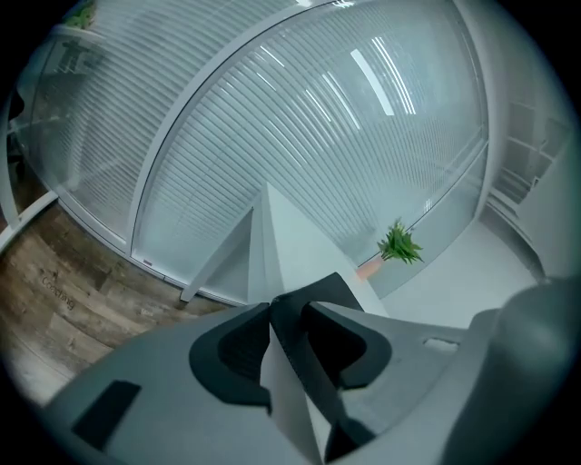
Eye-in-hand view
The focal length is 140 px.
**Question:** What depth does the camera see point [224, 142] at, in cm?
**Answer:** I'd say 34.6 cm.

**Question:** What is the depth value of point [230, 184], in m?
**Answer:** 0.422 m.

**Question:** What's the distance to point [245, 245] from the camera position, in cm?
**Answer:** I'd estimate 57.8 cm.

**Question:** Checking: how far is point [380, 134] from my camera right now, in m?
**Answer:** 0.390 m or so.

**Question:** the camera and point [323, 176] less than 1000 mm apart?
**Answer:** yes

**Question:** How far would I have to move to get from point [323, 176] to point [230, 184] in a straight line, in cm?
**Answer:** Straight line: 32.5 cm.

